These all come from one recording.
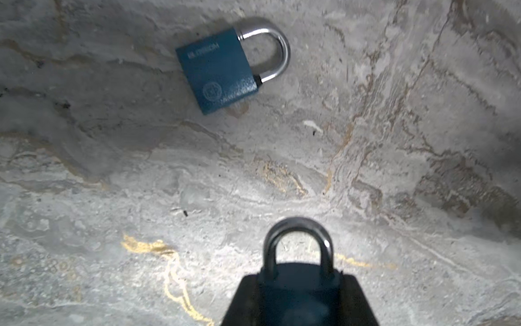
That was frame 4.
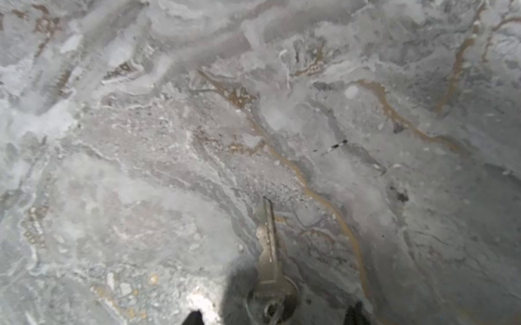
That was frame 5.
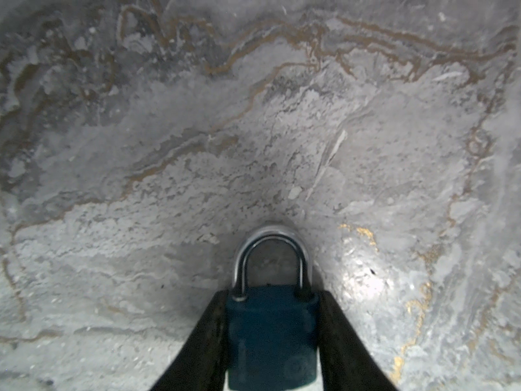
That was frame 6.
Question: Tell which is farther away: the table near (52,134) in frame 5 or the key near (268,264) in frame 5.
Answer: table

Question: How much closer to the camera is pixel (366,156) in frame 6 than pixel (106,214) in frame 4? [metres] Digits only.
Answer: 0.101

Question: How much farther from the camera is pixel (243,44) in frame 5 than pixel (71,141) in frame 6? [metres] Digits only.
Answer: 0.025

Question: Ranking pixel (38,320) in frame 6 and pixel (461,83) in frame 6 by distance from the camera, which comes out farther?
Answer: pixel (38,320) in frame 6

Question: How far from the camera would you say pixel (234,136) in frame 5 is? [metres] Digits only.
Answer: 0.117

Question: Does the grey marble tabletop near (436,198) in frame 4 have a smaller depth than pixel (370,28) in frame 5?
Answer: no

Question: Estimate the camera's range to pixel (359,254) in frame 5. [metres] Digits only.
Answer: 0.104

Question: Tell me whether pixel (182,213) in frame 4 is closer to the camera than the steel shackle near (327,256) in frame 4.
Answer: no

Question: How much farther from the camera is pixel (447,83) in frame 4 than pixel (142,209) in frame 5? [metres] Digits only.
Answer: 0.079

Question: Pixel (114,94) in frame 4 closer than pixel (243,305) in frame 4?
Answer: no

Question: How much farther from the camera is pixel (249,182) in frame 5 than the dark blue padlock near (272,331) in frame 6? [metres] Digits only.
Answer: 0.034

